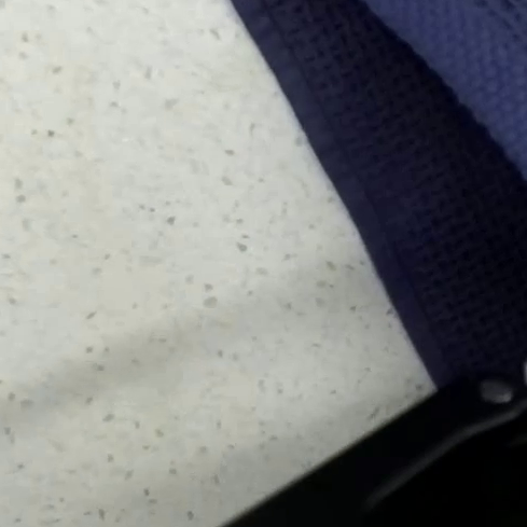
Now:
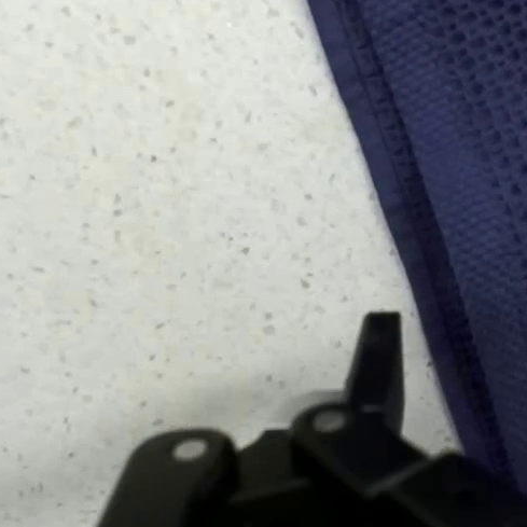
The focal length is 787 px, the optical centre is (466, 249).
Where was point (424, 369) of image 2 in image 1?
[384, 318]
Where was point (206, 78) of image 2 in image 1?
[93, 35]
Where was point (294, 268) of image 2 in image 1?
[228, 232]
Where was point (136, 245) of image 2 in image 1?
[49, 231]
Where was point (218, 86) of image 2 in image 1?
[108, 43]
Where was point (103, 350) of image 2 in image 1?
[34, 350]
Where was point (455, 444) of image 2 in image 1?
[428, 391]
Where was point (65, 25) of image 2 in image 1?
out of view
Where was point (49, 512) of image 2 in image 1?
out of view
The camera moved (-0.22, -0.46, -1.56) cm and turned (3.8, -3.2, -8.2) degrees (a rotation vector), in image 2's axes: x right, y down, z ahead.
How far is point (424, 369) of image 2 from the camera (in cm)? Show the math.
In image 1: (384, 318)
Lens distortion: small
With the camera's turn undone = (384, 318) rotated by (-3.8, 3.2, 8.2) degrees = (415, 361)
Parallax in x = 415 - 424 = -9 px, too small to triangulate
Depth ≈ 25.5 cm
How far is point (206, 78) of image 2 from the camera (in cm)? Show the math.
In image 1: (93, 35)
Lens distortion: small
With the camera's turn undone = (93, 35) rotated by (-3.8, 3.2, 8.2) degrees = (180, 49)
Parallax in y = 49 - 78 = -29 px
Pixels from centre = 49 - 249 = -200 px
Depth = (focal length · move down - pixels from centre · move ahead) / parallax = (787 · (-0.46) - (-200) · (-1.56)) / (-29) = (-362.02 - 312) / (-29) = -674.02 / (-29) = 23.2 cm
